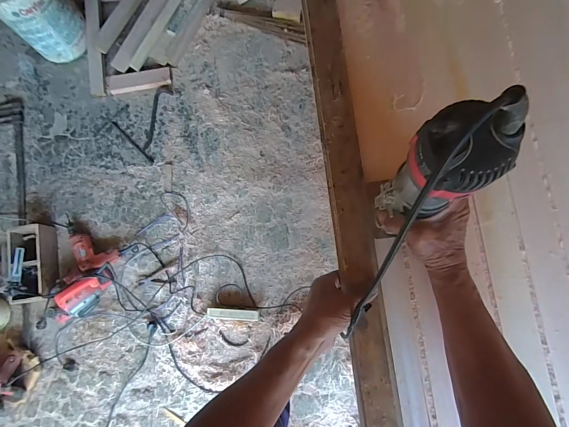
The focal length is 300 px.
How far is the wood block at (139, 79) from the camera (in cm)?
133.8
